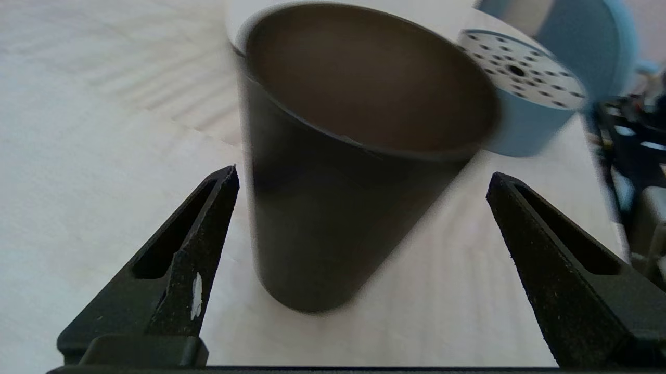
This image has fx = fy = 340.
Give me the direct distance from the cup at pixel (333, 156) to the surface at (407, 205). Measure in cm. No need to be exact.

~3cm

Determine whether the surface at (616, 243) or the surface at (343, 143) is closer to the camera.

The surface at (343, 143)

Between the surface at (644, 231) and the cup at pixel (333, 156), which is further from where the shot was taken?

The surface at (644, 231)

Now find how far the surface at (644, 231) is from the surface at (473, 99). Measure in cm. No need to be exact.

~39cm

